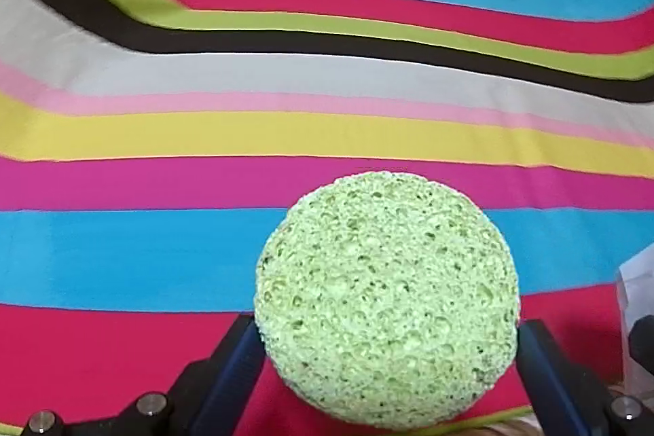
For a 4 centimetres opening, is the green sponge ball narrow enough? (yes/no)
No
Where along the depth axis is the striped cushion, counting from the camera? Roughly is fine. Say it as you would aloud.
Twenty-nine centimetres
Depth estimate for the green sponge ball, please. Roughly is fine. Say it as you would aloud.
Eleven centimetres
